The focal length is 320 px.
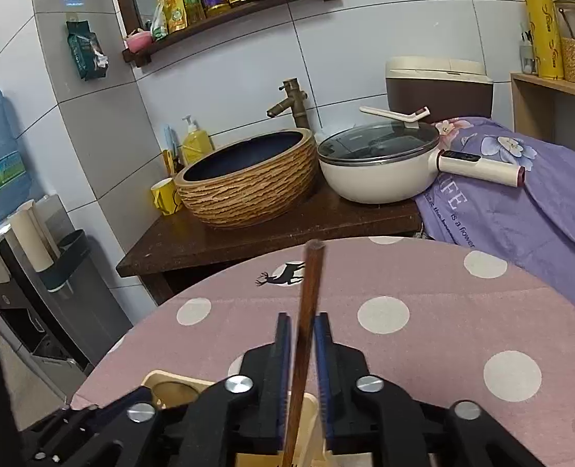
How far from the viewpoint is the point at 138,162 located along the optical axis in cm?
98.3

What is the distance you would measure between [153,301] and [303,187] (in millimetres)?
607

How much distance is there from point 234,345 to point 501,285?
398mm

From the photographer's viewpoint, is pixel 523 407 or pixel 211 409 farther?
pixel 523 407

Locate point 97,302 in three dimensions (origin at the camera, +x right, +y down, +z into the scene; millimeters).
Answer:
(-624, 221, 897)

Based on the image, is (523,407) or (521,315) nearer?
(523,407)

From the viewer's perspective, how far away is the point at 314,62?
900 mm

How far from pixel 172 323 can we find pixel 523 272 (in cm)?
58.2

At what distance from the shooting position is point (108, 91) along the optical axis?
2.769ft

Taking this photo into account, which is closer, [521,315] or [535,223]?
[521,315]

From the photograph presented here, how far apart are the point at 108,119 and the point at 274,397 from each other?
103.5 cm

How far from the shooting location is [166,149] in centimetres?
105.6

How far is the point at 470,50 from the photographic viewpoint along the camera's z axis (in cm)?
78.6

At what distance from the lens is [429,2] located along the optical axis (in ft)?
2.405

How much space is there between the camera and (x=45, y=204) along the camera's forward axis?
0.747 meters

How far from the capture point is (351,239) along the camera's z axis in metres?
0.593

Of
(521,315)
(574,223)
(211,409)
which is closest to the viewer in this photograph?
(211,409)

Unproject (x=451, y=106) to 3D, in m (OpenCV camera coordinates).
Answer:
(0.412, -0.324, 0.686)

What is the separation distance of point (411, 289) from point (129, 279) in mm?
837

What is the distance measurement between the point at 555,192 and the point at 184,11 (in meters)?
1.073

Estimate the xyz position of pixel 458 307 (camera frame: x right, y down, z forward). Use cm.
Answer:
(22.8, 9.8, 37.5)

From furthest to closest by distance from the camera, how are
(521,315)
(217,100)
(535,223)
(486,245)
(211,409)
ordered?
1. (217,100)
2. (486,245)
3. (535,223)
4. (521,315)
5. (211,409)

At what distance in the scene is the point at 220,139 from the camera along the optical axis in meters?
1.071
